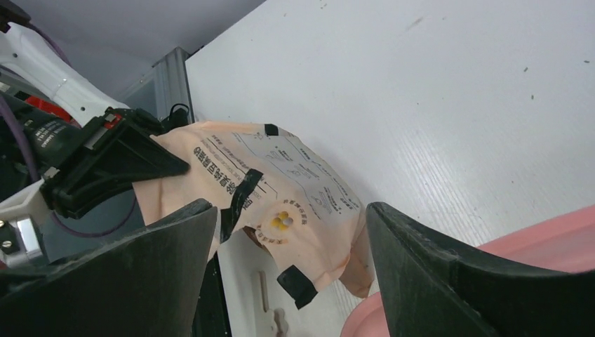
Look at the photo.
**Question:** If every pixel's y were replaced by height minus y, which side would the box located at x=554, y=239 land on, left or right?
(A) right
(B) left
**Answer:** A

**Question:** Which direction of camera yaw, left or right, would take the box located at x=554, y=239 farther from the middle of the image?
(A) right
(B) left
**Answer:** B

